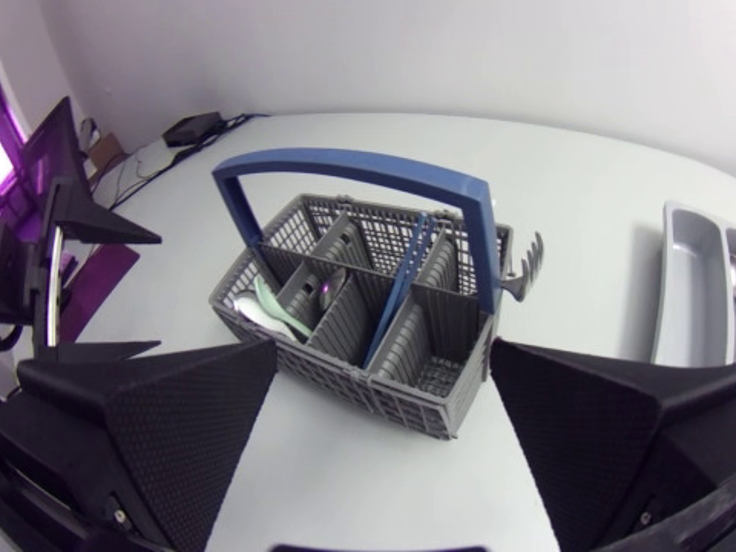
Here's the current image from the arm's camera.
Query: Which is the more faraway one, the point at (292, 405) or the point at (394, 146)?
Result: The point at (394, 146).
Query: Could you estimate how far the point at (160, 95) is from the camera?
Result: Roughly 110.3cm.
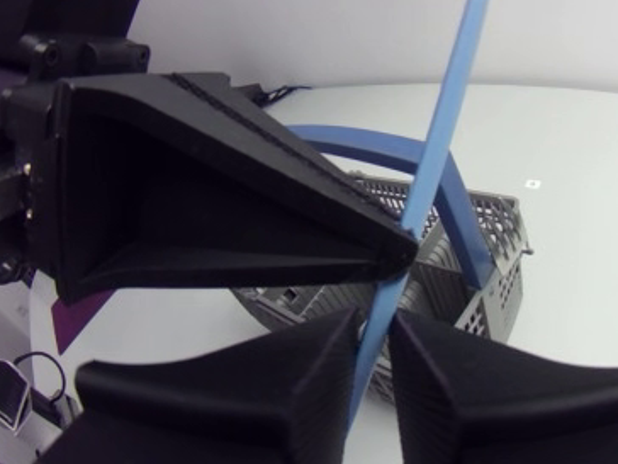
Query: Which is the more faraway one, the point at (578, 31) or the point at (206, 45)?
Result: The point at (206, 45).
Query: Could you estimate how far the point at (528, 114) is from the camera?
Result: Roughly 50.0cm.
